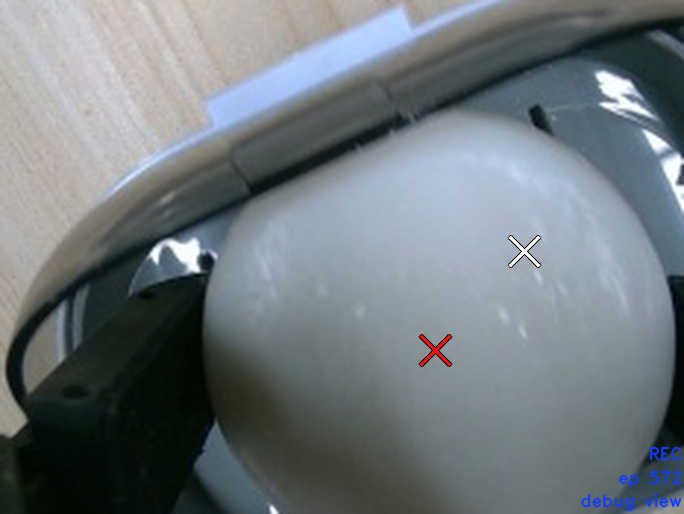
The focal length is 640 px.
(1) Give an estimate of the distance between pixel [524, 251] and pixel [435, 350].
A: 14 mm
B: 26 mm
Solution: A
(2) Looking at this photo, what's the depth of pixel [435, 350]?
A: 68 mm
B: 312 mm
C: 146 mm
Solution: A
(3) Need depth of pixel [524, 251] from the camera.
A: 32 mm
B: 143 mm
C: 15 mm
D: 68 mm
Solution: D
